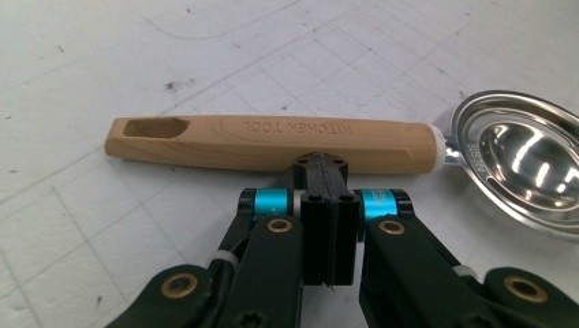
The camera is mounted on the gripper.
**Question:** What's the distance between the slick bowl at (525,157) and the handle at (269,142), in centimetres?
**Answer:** ~11.7 cm

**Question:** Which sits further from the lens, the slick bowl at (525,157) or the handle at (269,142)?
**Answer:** Looks like the slick bowl.

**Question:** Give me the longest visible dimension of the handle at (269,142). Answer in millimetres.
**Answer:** 123 mm, roughly.

